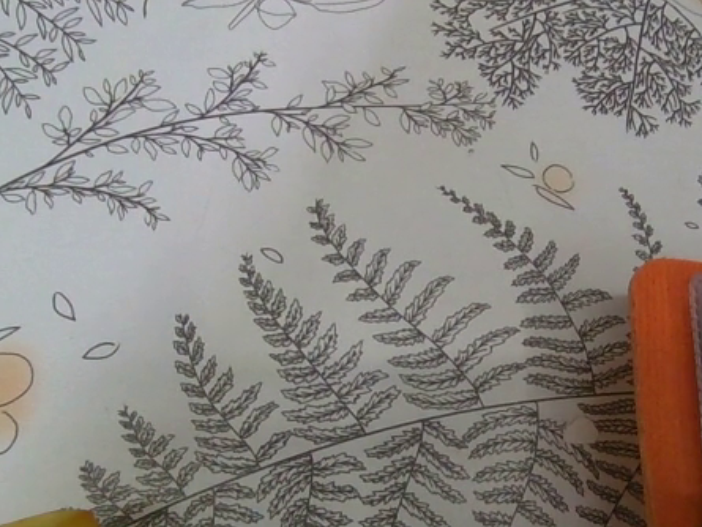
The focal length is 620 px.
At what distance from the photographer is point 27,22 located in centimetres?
15.0

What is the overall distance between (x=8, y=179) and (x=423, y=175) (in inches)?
3.51

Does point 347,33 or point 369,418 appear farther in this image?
point 347,33

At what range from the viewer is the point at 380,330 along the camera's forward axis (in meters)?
0.129

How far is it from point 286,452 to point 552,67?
112mm

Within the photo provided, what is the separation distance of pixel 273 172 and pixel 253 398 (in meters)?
0.050

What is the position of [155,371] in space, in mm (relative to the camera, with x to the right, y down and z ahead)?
(-39, 22, 124)

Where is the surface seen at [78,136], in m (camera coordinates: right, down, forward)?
(-0.060, -0.028, 0.141)

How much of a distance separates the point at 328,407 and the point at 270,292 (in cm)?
2.7

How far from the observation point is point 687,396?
0.097 m

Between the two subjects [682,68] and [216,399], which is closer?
[216,399]

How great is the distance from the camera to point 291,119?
0.475 feet

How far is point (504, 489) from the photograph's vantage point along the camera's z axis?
118 millimetres

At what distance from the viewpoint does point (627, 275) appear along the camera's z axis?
0.135 metres

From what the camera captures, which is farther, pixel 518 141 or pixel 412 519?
pixel 518 141

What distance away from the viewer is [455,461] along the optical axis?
120 mm

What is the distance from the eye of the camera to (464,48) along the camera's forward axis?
0.154 meters

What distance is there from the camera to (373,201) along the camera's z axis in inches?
5.46

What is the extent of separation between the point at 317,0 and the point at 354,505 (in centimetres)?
11.9

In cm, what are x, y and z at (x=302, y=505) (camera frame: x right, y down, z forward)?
(-0.9, 4.7, 11.6)

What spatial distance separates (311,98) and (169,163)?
35 millimetres
